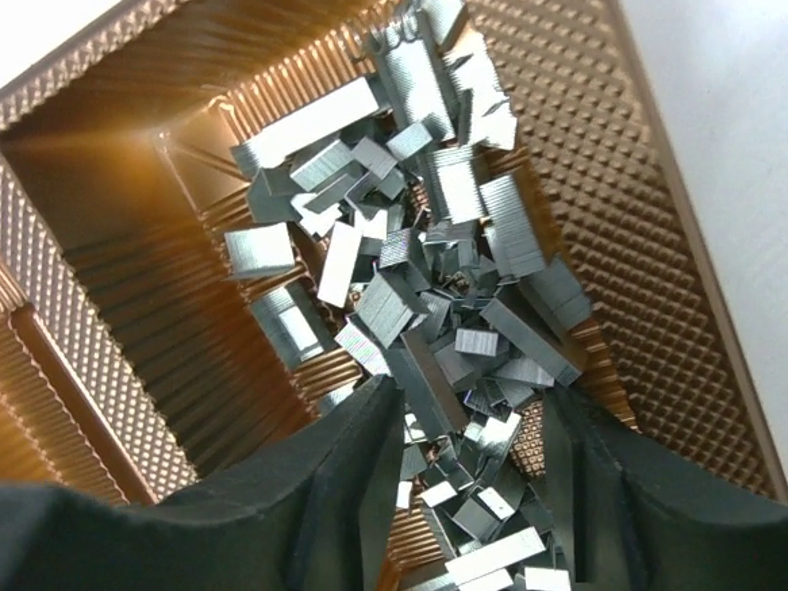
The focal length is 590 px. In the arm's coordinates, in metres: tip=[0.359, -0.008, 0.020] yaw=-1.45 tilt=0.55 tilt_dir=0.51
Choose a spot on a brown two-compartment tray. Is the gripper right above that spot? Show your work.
Brown two-compartment tray: at (103, 383)
Where the gripper would land: (471, 386)
Gap right in the picture ≈ -0.078 m
Gap up in the picture ≈ 0.008 m
Picture right, in the arm's axes = (cos(yaw), sin(yaw)) = (cos(-1.45), sin(-1.45)) = (0.121, -0.993)
Picture up, in the arm's axes = (-sin(yaw), cos(yaw)) = (0.993, 0.121)
Move = gap right × picture right + gap up × picture up = -0.078 × (0.121, -0.993) + 0.008 × (0.993, 0.121) = (-0.001, 0.078) m
Goal = tip + move = (0.359, -0.008) + (-0.001, 0.078) = (0.358, 0.070) m
Length of the move = √((-0.001)² + 0.078²) = 0.078 m
Lined up (within 0.02 m)? 0.078 ≥ 0.02, so no
